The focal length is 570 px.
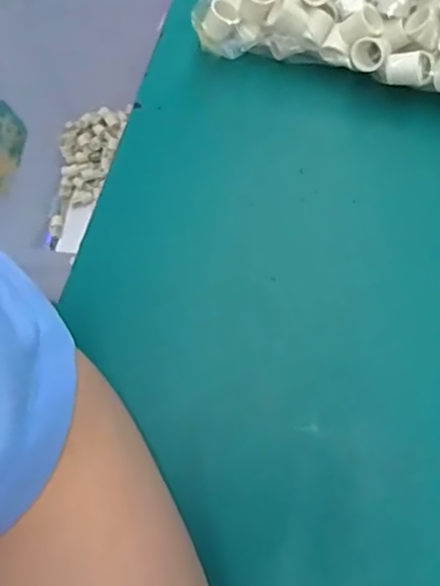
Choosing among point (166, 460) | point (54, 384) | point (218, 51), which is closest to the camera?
point (54, 384)

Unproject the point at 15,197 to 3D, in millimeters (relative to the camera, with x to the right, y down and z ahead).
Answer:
(-389, -195, 1123)

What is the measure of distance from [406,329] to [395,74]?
0.569ft

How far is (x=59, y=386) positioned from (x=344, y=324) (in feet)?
0.59

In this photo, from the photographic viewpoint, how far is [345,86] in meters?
0.39

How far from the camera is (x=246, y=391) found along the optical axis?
1.189 ft

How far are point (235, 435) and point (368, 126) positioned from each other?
0.745 ft

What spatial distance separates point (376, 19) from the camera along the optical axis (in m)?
0.36

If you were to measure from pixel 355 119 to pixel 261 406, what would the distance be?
0.685 ft

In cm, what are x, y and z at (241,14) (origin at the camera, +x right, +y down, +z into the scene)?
(1.6, -20.6, 38.9)

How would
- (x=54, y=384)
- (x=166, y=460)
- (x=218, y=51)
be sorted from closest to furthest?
(x=54, y=384)
(x=166, y=460)
(x=218, y=51)

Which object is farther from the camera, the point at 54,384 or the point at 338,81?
the point at 338,81

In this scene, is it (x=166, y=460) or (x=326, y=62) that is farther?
(x=326, y=62)

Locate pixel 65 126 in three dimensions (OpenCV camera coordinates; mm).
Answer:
(-304, -340, 1125)

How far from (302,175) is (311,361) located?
128 millimetres

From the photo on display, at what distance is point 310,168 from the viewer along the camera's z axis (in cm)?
38.8

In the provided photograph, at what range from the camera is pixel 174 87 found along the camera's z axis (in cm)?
40.7

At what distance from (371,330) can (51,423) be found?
0.639ft

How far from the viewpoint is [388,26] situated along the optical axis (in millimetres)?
364

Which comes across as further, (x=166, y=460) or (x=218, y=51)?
(x=218, y=51)

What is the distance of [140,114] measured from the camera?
0.41 m

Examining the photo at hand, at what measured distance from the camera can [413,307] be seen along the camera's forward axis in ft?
1.16

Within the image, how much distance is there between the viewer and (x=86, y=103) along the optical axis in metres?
1.10
